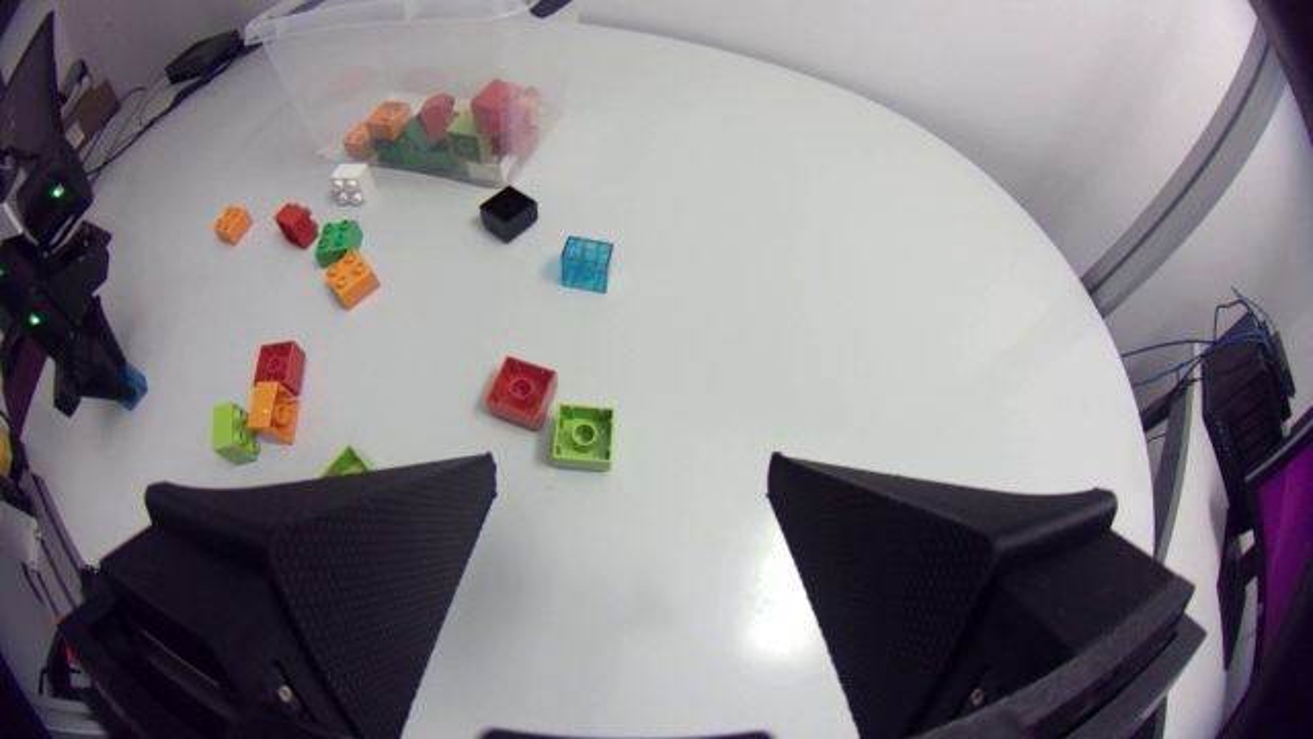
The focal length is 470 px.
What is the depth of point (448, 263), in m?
0.322
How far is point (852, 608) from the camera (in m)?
0.066
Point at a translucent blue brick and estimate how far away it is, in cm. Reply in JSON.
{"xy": [585, 257], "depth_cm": 30.0}
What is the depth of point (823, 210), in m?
0.394
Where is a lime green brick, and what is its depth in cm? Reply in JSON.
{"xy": [581, 438], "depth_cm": 25.8}
